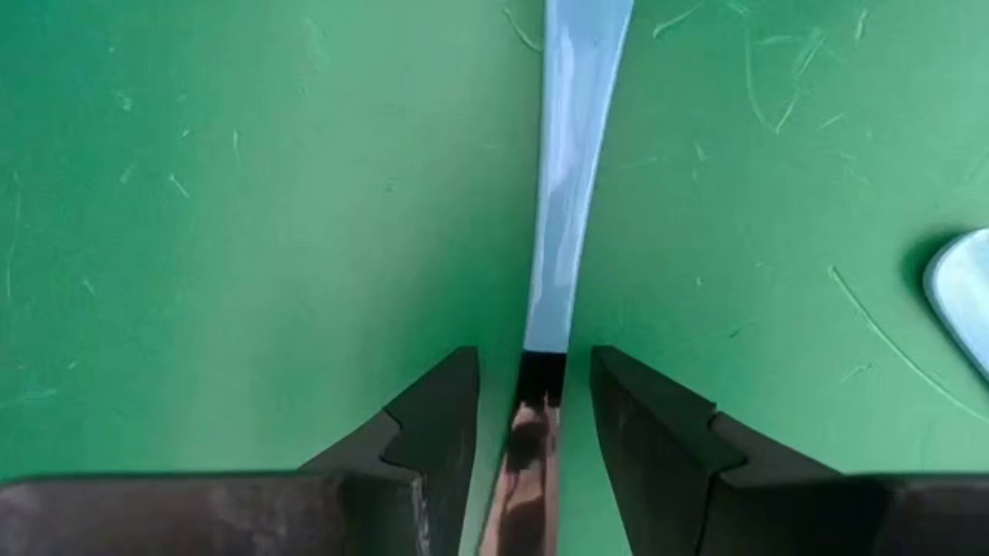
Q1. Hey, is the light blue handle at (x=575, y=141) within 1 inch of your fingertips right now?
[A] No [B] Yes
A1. A

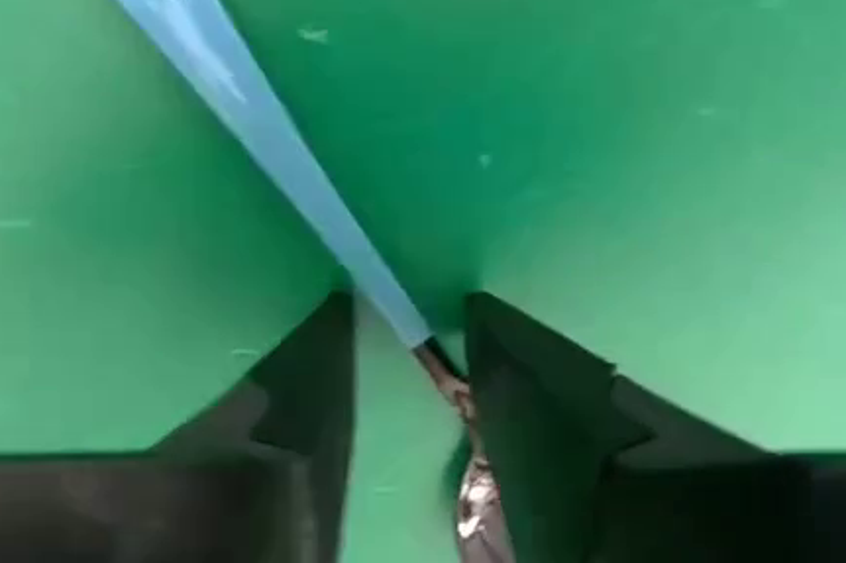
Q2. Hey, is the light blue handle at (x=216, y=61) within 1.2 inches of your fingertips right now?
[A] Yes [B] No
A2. B

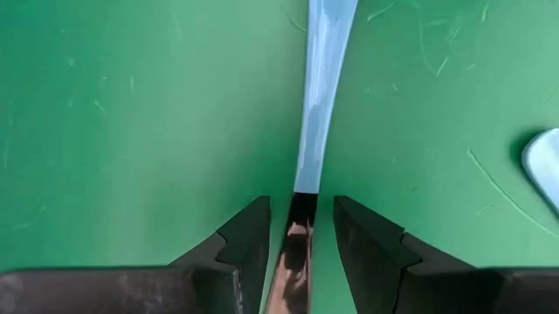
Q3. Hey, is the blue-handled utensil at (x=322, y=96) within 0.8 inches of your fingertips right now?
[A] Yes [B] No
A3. B

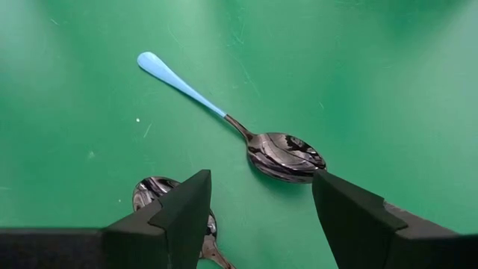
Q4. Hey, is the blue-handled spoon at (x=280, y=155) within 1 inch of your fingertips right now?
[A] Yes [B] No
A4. B

